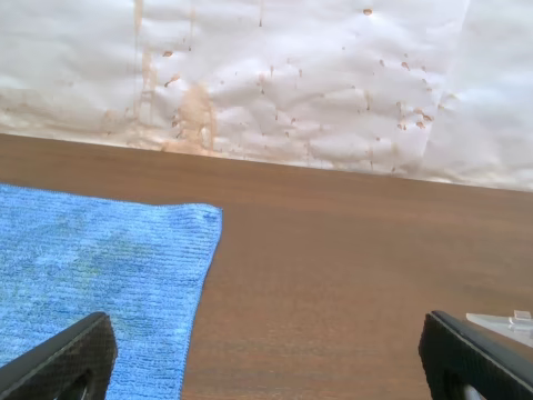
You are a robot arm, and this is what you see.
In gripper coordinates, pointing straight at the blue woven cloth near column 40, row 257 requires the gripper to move down.
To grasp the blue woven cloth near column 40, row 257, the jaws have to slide left.
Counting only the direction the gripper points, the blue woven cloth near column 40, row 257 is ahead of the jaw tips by 20.5cm.
